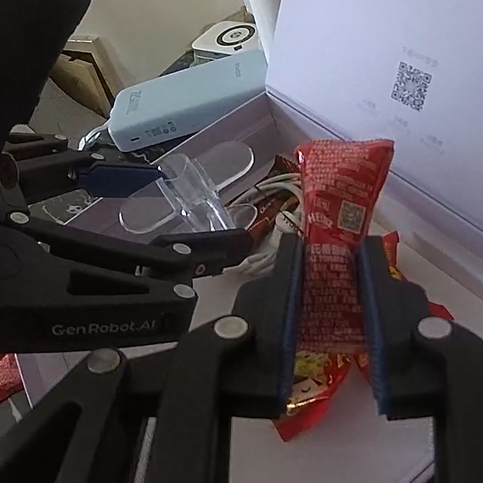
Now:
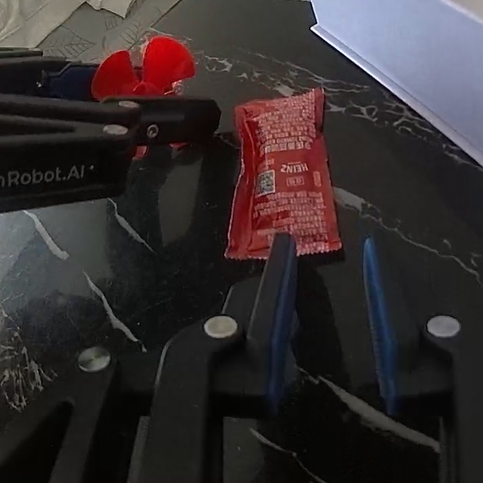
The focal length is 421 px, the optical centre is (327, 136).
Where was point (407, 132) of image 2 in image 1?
hidden
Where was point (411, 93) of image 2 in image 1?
hidden
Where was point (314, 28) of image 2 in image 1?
hidden
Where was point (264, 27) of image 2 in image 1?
hidden
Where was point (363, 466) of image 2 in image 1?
out of view
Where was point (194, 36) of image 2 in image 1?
out of view
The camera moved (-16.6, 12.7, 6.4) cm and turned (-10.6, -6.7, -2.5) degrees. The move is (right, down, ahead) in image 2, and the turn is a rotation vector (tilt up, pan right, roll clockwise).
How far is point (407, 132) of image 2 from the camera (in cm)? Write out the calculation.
Match in image 1: hidden, so can't triangulate
Depth ≈ 15.8 cm
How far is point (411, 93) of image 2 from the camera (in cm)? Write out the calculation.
Match in image 1: hidden, so can't triangulate
Depth ≈ 16.2 cm
